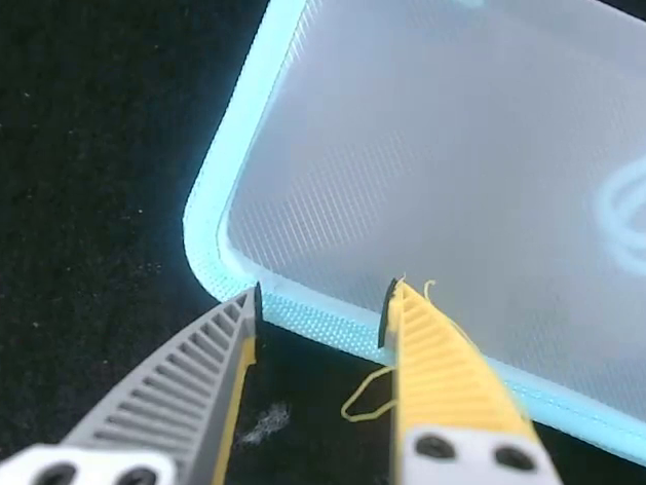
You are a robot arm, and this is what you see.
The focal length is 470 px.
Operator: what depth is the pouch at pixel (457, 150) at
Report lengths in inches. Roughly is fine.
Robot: 6in
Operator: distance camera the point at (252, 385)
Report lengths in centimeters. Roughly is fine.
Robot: 15cm
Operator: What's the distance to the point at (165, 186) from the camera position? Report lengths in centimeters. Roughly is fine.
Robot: 15cm
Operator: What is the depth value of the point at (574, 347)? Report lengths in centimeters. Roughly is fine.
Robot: 16cm
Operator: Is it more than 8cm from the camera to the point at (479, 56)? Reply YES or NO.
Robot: YES
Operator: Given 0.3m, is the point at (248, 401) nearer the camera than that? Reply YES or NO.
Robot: YES
